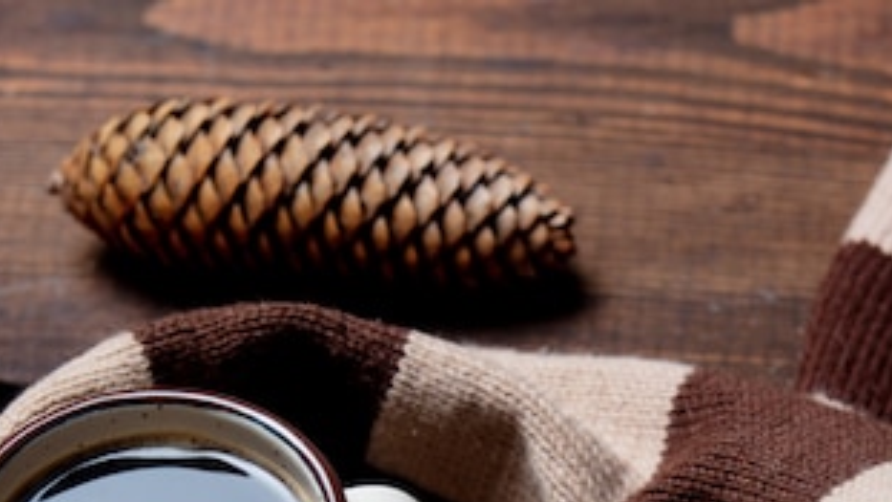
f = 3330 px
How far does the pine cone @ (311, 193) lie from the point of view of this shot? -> About 82.3 centimeters.
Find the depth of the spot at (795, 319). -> About 84.2 centimeters.
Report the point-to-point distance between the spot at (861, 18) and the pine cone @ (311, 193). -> About 18.0 centimeters.
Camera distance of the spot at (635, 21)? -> About 91.3 centimeters.
